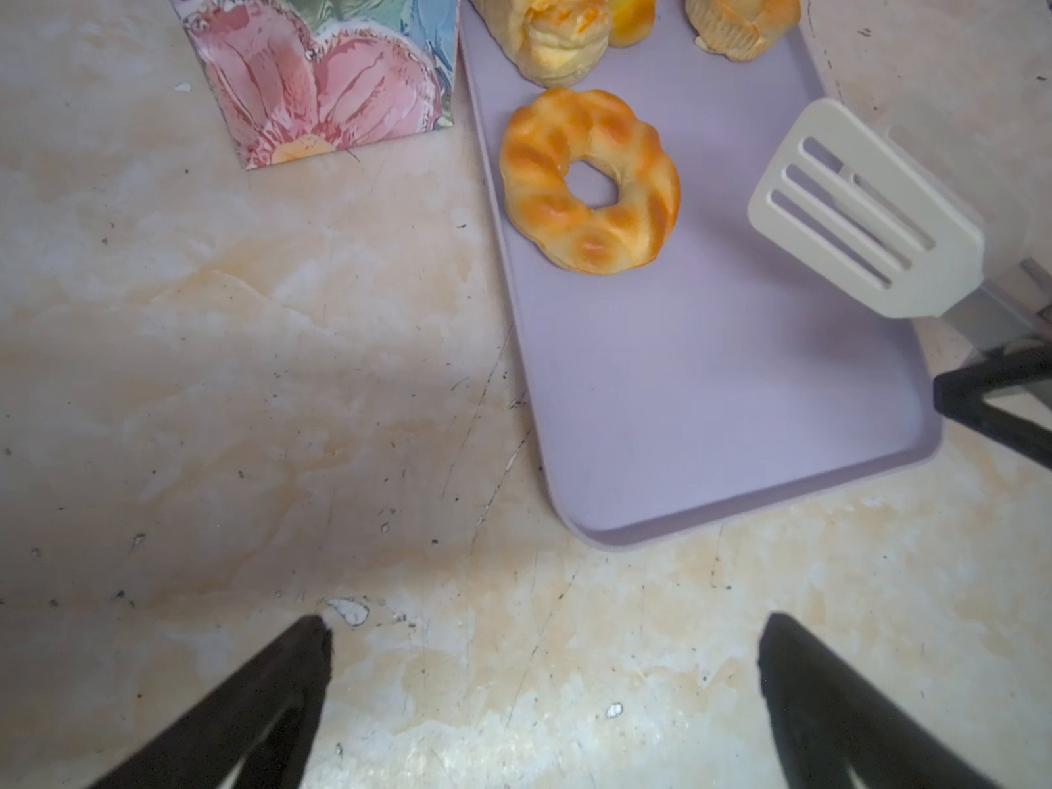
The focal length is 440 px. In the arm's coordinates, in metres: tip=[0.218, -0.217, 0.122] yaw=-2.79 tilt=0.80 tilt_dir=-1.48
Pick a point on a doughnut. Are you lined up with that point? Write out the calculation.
Doughnut: at (571, 127)
Where the gripper would land if lowered vertically: (473, 589)
Error right in the picture ≈ 0.039 m
Error up in the picture ≈ 0.221 m
Picture right, in the arm's axes = (cos(yaw), sin(yaw)) = (cos(-2.79), sin(-2.79)) = (-0.939, -0.344)
Picture up, in the arm's axes = (-sin(yaw), cos(yaw)) = (0.344, -0.939)
Move = error right · picture right + error up · picture up = 0.039 · (-0.939, -0.344) + 0.221 · (0.344, -0.939) = (0.039, -0.221) m
Target = tip + move = (0.218, -0.217) + (0.039, -0.221) = (0.257, -0.438) m
Distance to move = √(0.039² + (-0.221)²) = 0.224 m
Lined up (within 0.02 m)? 0.224 ≥ 0.02, so no
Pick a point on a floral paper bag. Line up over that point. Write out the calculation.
Floral paper bag: at (330, 75)
Where the gripper would land if lowered vertically: (473, 589)
Error right in the picture ≈ -0.078 m
Error up in the picture ≈ 0.203 m
Picture right, in the arm's axes = (cos(yaw), sin(yaw)) = (cos(-2.79), sin(-2.79)) = (-0.939, -0.344)
Picture up, in the arm's axes = (-sin(yaw), cos(yaw)) = (0.344, -0.939)
Move = error right · picture right + error up · picture up = -0.078 · (-0.939, -0.344) + 0.203 · (0.344, -0.939) = (0.143, -0.164) m
Target = tip + move = (0.218, -0.217) + (0.143, -0.164) = (0.361, -0.381) m
Distance to move = √(0.143² + (-0.164)²) = 0.218 m
Lined up to begin with (within 0.02 m)? 0.218 ≥ 0.02, so no
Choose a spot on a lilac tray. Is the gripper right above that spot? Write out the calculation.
Lilac tray: at (724, 390)
Where the gripper would land if lowered vertically: (473, 589)
Error right in the picture ≈ 0.140 m
Error up in the picture ≈ 0.096 m
Picture right, in the arm's axes = (cos(yaw), sin(yaw)) = (cos(-2.79), sin(-2.79)) = (-0.939, -0.344)
Picture up, in the arm's axes = (-sin(yaw), cos(yaw)) = (0.344, -0.939)
Move = error right · picture right + error up · picture up = 0.140 · (-0.939, -0.344) + 0.096 · (0.344, -0.939) = (-0.098, -0.138) m
Target = tip + move = (0.218, -0.217) + (-0.098, -0.138) = (0.120, -0.355) m
Distance to move = √((-0.098)² + (-0.138)²) = 0.169 m
Lined up (within 0.02 m)? 0.169 ≥ 0.02, so no
